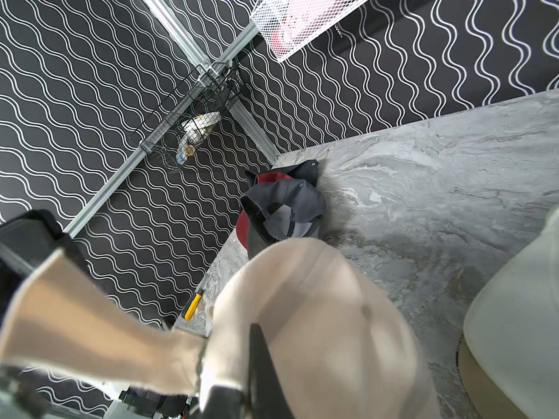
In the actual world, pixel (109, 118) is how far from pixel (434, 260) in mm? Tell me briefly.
834 millimeters
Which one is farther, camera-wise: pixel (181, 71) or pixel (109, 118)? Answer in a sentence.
It's pixel (181, 71).
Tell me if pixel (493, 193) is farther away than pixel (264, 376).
yes
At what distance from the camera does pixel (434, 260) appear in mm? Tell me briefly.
Estimated at 401 millimeters.
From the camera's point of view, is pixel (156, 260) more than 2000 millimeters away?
no
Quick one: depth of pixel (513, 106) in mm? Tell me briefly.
489 millimeters from the camera.
